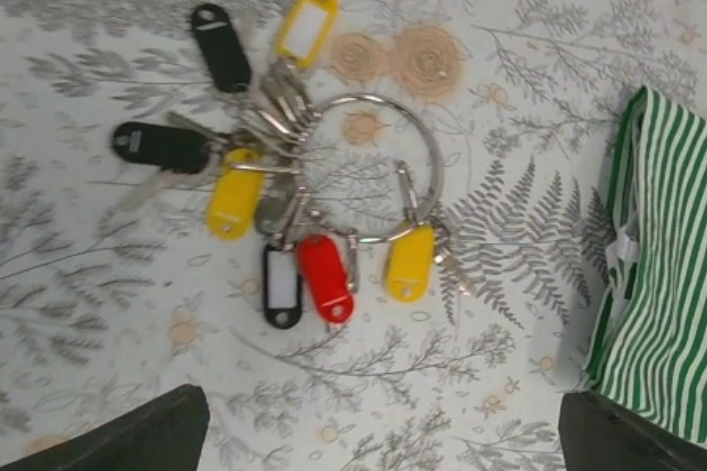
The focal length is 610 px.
### If the photo is cropped starting at the upper edge, would the small red-tagged key at (320, 262) be removed before the black-tagged key at (216, 36)?
No.

### Scanning the image from left to right, would you reach the black-tagged key at (216, 36) before or after the gripper?
Before.

